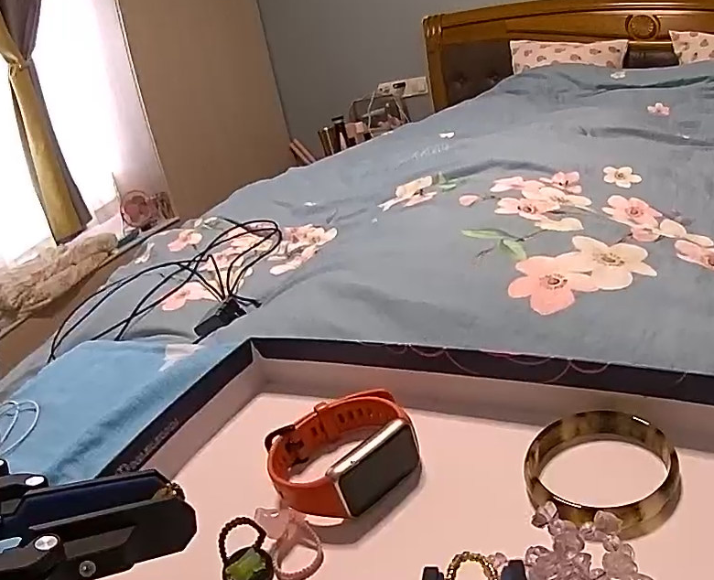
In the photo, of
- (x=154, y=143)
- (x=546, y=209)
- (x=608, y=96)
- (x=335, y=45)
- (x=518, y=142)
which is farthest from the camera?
(x=335, y=45)

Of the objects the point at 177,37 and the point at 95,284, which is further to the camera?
the point at 177,37

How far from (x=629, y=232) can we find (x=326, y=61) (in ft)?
8.068

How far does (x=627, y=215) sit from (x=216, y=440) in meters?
0.589

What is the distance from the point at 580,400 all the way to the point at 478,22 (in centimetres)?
227.1

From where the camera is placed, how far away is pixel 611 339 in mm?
403

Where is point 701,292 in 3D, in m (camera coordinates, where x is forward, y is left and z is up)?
(0.435, -0.300, 0.013)

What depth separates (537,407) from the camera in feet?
0.776

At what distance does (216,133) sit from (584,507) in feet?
9.015

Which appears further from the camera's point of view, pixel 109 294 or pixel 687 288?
pixel 109 294

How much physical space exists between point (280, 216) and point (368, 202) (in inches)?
9.11

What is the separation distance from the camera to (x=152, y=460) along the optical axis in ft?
0.887

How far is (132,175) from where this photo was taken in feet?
8.472

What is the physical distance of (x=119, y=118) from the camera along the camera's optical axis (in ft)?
8.025

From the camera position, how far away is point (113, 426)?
1.122 feet

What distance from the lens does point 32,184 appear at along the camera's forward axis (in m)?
2.298

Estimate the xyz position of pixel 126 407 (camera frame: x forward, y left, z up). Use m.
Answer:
(0.351, 0.157, -0.069)

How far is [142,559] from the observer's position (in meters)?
0.145

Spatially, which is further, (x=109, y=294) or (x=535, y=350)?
(x=109, y=294)

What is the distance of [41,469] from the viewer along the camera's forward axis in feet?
1.062

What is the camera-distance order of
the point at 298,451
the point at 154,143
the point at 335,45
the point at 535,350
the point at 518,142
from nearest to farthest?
the point at 298,451, the point at 535,350, the point at 518,142, the point at 154,143, the point at 335,45

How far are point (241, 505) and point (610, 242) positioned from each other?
1.478 ft

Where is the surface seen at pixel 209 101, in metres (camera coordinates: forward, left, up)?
(2.601, 0.739, 0.952)
